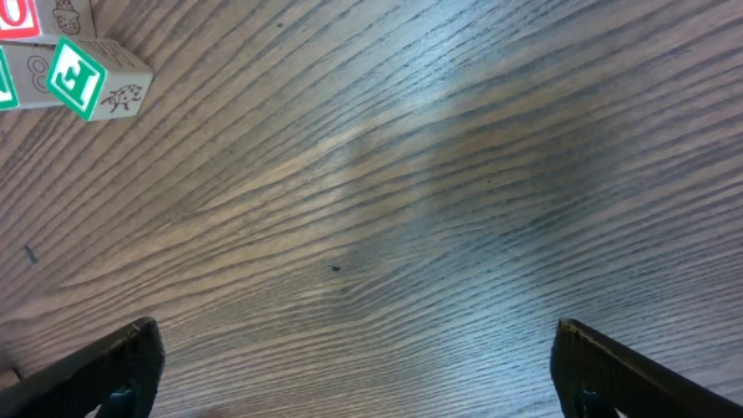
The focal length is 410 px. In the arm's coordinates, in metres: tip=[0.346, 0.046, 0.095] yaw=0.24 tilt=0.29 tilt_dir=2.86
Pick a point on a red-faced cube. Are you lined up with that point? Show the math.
Red-faced cube: at (39, 0)
Where the gripper would land: (412, 205)
Offset right in the image ≈ -0.176 m
Offset up in the image ≈ 0.093 m
Image right, in the arm's axes = (cos(yaw), sin(yaw)) = (cos(0.24), sin(0.24)) = (0.971, 0.238)
Image up, in the arm's axes = (-sin(yaw), cos(yaw)) = (-0.238, 0.971)
Move = offset right · image right + offset up · image up = -0.176 · (0.971, 0.238) + 0.093 · (-0.238, 0.971) = (-0.193, 0.048) m
Goal = tip + move = (0.346, 0.046) + (-0.193, 0.048) = (0.153, 0.094) m
Length of the move = √((-0.193)² + 0.048²) = 0.199 m
Lined up (within 0.02 m)? 0.199 ≥ 0.02, so no
